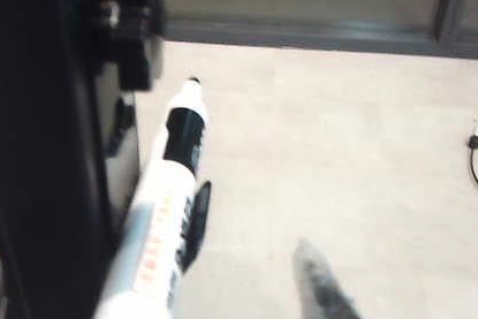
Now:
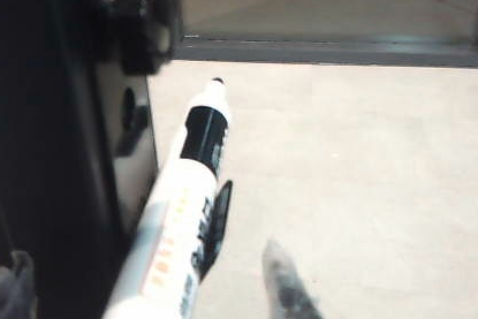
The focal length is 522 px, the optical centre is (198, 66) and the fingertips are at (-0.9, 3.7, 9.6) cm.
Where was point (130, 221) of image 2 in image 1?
[118, 219]
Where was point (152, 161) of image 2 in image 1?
[136, 161]
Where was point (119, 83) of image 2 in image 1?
[113, 93]
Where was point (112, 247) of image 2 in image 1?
[101, 242]
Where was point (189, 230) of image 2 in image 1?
[173, 230]
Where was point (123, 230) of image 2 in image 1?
[112, 228]
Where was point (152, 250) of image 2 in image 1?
[140, 249]
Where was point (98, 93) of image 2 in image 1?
[96, 103]
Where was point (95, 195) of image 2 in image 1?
[89, 196]
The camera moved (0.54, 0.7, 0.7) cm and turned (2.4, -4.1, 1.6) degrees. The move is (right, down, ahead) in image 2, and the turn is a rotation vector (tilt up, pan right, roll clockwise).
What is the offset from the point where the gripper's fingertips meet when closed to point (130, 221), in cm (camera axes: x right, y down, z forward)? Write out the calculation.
In image 1: (118, 219)
Lens distortion: small
With the camera's turn undone = (118, 219) rotated by (-2.4, 4.1, -1.6) degrees = (160, 243)
Disparity in x = 160 - 130 = 30 px
Pixels from centre = 160 - 198 = -38 px
Depth = (focal length · move right - pixels from centre · move ahead) / disparity = (522 · 0.54 - (-38) · 0.7) / 30 = (281.88 - (-26.6)) / 30 = 308.48 / 30 = 10.3 cm
Right of the camera = (x - centre x) · depth / focal length = (130 - 198) · 10.3 / 522 = -1.3 cm
Down from the camera = (y - centre y) · depth / focal length = (221 - 66) · 10.3 / 522 = 3.1 cm
Offset = (right, down, depth) - fingertips = (-1.3, 3.1, 10.3) - (-0.9, 3.7, 9.6) = (-0.4, -0.6, 0.7) cm
Would closing now pinch that exact spot? maybe
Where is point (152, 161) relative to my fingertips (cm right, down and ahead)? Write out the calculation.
In image 1: (136, 161)
Lens distortion: small
With the camera's turn undone = (136, 161) rotated by (-2.4, 4.1, -1.6) degrees = (176, 184)
Disparity in x = 176 - 152 = 24 px
Pixels from centre = 176 - 198 = -22 px
Depth = (focal length · move right - pixels from centre · move ahead) / disparity = (522 · 0.54 - (-22) · 0.7) / 24 = (281.88 - (-15.4)) / 24 = 297.28 / 24 = 12.4 cm
Right of the camera = (x - centre x) · depth / focal length = (152 - 198) · 12.4 / 522 = -1.1 cm
Down from the camera = (y - centre y) · depth / focal length = (161 - 66) · 12.4 / 522 = 2.3 cm
Offset = (right, down, depth) - fingertips = (-1.1, 2.3, 12.4) - (-0.9, 3.7, 9.6) = (-0.2, -1.4, 2.8) cm
Would closing now pinch that exact spot? no
